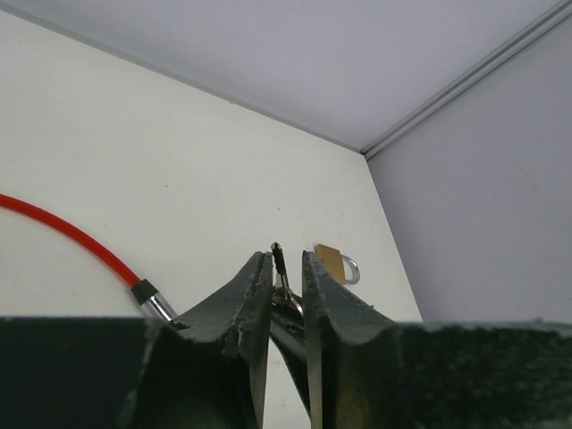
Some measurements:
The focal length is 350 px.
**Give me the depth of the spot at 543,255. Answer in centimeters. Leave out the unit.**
62.1

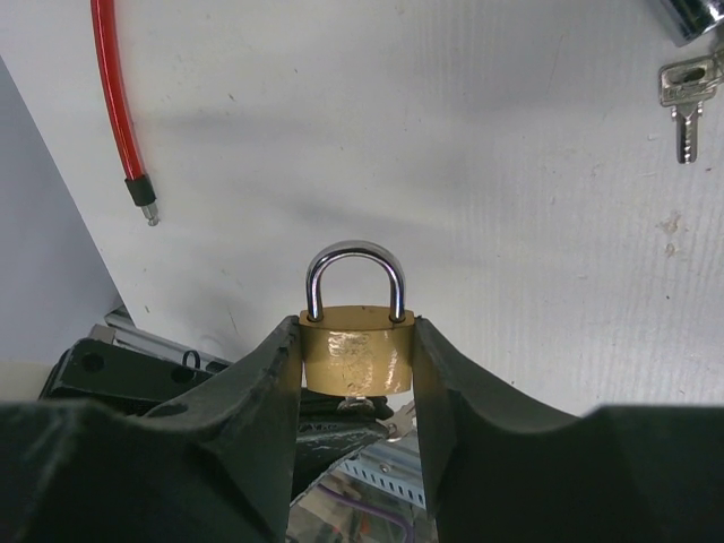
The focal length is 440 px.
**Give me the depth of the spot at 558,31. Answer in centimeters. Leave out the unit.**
18.6

